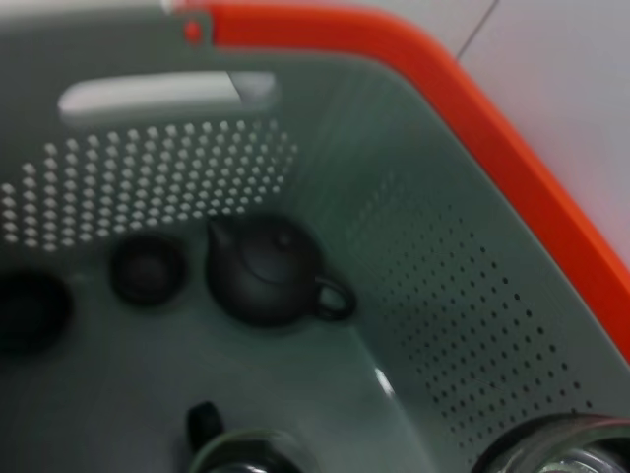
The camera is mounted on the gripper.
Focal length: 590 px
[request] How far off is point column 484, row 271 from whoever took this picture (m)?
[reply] About 0.324m
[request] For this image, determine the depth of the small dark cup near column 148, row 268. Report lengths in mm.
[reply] About 378mm
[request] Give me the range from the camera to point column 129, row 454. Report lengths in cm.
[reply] About 32.8cm
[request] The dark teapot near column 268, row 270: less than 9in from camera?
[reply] No
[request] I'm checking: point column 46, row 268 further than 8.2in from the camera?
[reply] Yes
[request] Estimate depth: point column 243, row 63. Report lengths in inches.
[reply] About 12.2in
